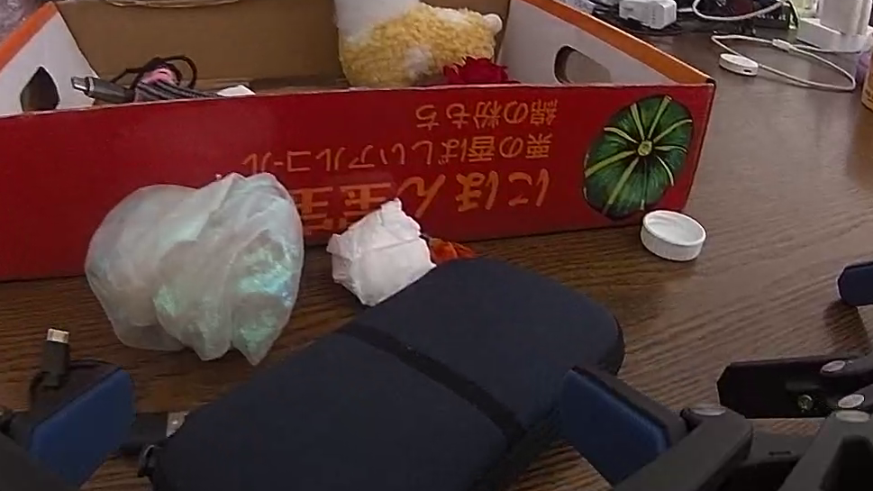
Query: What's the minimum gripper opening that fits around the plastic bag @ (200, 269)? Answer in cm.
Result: Approximately 6.5 cm
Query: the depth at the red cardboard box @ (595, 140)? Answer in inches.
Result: Approximately 10.5 in
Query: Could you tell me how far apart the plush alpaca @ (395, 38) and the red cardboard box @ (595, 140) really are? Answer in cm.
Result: Approximately 17.4 cm
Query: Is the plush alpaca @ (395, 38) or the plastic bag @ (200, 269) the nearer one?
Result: The plastic bag
